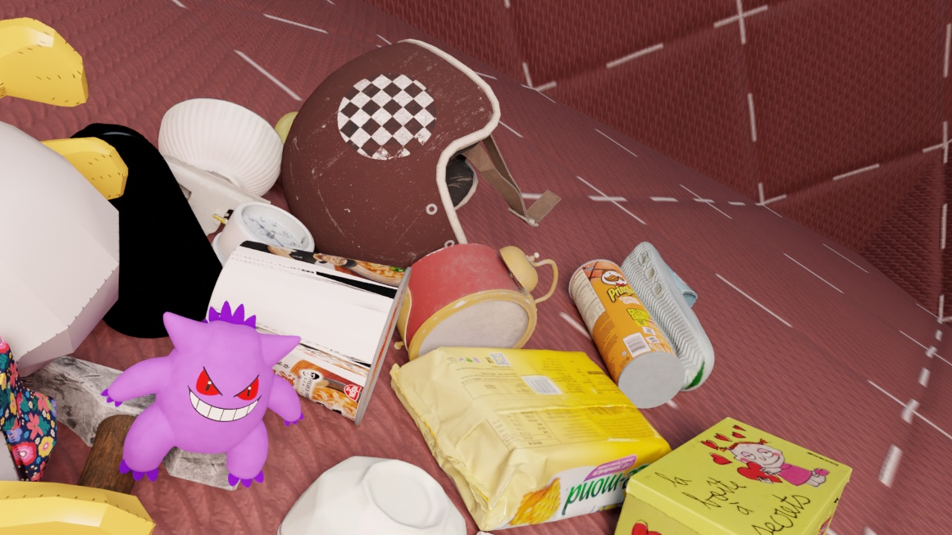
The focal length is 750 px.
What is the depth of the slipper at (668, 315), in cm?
97.9
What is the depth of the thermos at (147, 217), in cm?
58.1
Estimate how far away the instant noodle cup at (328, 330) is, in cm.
55.8
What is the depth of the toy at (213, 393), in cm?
40.3
